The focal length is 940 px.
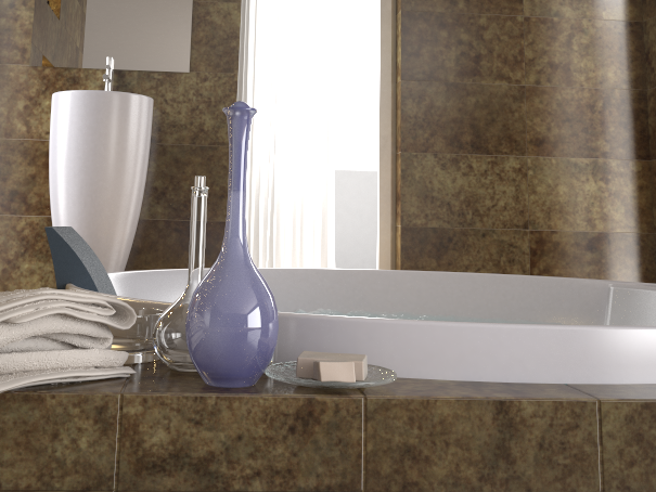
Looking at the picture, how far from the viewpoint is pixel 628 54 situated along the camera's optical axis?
188 inches

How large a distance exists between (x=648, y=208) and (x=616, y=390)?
3.53 m

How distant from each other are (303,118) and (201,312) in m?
3.23

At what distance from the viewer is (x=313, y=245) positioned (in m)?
4.55

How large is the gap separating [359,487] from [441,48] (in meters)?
3.56

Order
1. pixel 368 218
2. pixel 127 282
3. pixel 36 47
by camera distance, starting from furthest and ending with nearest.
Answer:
pixel 368 218, pixel 36 47, pixel 127 282

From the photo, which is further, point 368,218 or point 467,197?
point 368,218

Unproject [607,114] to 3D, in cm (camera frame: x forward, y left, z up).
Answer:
(477, -141, 66)

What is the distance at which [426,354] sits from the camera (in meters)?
1.54

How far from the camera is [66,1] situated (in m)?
4.39

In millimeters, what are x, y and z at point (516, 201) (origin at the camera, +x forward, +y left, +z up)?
(4721, -925, 227)

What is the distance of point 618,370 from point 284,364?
20.5 inches

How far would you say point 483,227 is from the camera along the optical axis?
470 cm

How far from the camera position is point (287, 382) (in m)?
1.38

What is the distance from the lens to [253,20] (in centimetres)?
450

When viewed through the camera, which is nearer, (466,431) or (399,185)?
(466,431)

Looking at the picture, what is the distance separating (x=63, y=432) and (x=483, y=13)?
12.5 ft

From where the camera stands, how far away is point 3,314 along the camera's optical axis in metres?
1.27

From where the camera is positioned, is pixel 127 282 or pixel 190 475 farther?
pixel 127 282

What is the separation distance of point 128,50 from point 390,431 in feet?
11.3

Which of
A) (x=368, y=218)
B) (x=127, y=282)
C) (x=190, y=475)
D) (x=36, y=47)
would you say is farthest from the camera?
(x=368, y=218)

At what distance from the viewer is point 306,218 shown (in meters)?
4.56

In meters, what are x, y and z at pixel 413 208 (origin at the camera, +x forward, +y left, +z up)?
(4.65, -0.42, 0.19)
